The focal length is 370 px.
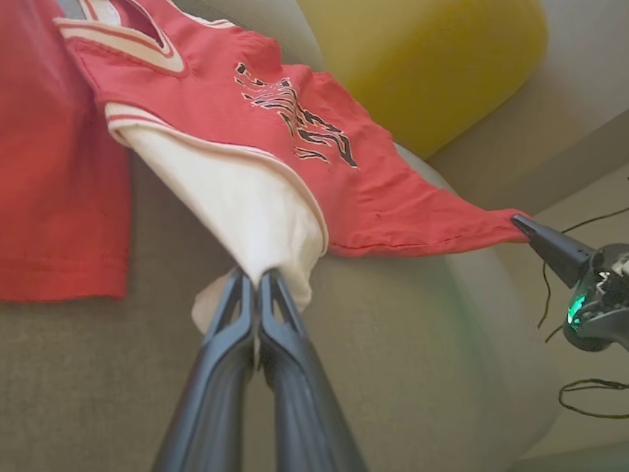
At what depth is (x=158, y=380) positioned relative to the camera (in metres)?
0.148

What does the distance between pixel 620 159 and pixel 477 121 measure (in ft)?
1.046

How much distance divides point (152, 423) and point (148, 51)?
194 millimetres

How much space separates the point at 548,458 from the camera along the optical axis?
0.842 metres

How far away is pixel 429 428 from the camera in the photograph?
11.39 inches

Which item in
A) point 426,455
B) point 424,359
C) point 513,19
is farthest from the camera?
point 513,19

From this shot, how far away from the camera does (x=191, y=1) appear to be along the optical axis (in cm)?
51.0

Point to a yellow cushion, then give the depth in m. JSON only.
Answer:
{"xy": [418, 44], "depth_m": 0.715}

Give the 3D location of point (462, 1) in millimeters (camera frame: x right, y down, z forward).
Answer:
(255, -409, 680)

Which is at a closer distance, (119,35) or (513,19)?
(119,35)

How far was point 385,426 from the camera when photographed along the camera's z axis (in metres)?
0.250

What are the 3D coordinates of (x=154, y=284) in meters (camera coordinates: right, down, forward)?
(-0.077, 0.023, 0.166)

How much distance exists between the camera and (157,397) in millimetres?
145

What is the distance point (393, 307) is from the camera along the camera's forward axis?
0.315 m

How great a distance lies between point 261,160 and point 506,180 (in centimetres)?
83.3

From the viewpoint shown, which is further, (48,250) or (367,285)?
(367,285)

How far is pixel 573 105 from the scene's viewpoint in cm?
80.0

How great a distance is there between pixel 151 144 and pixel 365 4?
82.0cm
